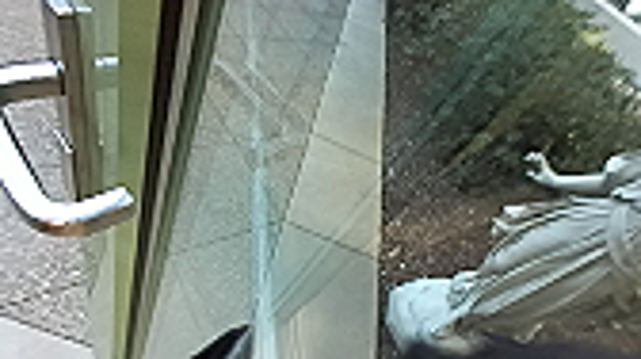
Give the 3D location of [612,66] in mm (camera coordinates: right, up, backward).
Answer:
(158, 61, -185)

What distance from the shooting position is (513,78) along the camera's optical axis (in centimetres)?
21.4

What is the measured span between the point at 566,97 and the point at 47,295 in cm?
130.2

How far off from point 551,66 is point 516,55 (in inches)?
0.77

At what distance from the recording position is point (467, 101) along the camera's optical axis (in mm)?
234

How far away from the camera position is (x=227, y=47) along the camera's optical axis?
27.4 centimetres

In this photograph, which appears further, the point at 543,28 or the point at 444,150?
the point at 444,150

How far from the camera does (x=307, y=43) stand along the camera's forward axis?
29.0cm

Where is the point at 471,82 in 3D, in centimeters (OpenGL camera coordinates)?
(10.3, 6.6, -23.2)

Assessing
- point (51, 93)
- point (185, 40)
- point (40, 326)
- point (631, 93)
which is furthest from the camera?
point (40, 326)

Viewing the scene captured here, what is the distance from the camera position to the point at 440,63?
0.243m

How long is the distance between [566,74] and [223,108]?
10.47 inches

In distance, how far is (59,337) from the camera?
97.0 cm

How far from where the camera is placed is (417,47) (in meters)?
0.249

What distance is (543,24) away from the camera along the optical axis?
0.191 m

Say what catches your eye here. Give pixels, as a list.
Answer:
- bent silver handle [82, 219]
- pale draped statue [562, 242]

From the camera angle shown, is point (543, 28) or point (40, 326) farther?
point (40, 326)

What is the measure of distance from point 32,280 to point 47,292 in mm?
59
